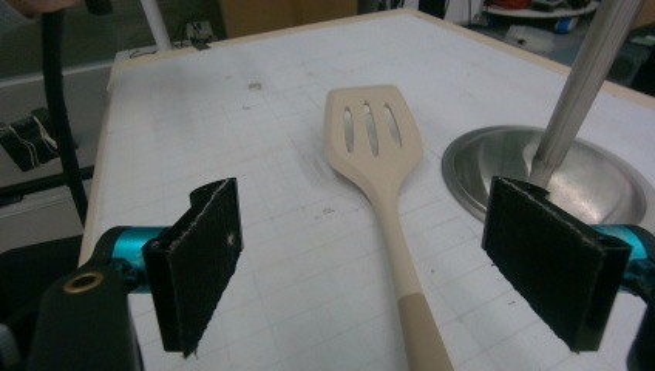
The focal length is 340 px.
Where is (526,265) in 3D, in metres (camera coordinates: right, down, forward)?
(0.049, 0.020, 0.083)

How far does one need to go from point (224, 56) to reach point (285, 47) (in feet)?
0.306

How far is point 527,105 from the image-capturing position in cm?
34.3

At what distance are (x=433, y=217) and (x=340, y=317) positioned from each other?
98 millimetres

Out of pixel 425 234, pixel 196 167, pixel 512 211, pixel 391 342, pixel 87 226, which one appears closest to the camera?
pixel 512 211

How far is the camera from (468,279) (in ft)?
0.642

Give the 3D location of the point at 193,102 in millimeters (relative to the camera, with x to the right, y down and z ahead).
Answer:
(-157, -97, 395)

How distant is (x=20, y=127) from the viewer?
1.342m

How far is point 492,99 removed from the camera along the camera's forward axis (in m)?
0.356

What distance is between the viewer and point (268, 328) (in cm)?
18.0

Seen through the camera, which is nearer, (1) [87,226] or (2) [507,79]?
(1) [87,226]

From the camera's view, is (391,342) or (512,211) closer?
(512,211)

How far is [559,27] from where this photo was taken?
230.1 centimetres

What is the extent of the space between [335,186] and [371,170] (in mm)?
32

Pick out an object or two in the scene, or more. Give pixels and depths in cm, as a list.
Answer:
- handle (410, 302): 17.4 cm

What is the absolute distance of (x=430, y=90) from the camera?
38.2cm

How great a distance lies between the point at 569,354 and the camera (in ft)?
0.529

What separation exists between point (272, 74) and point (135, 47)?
245.9 cm
